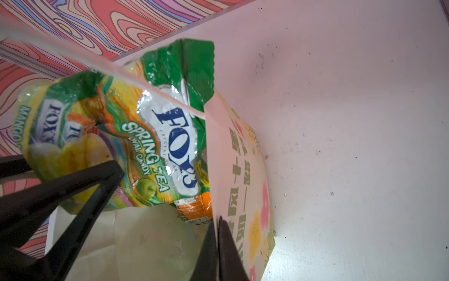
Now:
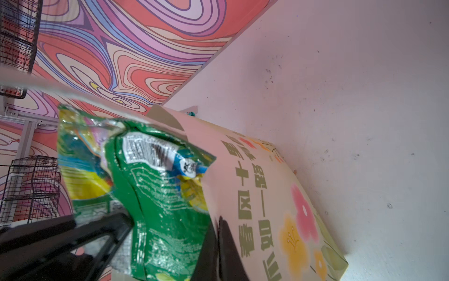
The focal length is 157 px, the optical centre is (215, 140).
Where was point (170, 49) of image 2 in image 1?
out of view
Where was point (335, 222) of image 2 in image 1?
[290, 202]
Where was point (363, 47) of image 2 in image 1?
[344, 63]
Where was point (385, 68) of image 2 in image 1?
[354, 86]
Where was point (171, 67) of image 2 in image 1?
[151, 11]
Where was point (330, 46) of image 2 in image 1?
[320, 52]
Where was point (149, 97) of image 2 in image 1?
[111, 39]
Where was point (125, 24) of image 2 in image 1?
out of view
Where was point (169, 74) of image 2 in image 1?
[146, 19]
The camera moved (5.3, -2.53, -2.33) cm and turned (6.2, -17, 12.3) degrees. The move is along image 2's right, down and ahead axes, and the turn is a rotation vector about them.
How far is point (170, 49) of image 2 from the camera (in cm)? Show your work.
Match in image 1: out of view, so can't triangulate
Depth by eye ~ 50.9 cm
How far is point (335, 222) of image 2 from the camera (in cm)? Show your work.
Match in image 1: (290, 202)
Lens distortion: small, but non-square pixels can throw off triangulation
Depth by eye ~ 25.6 cm
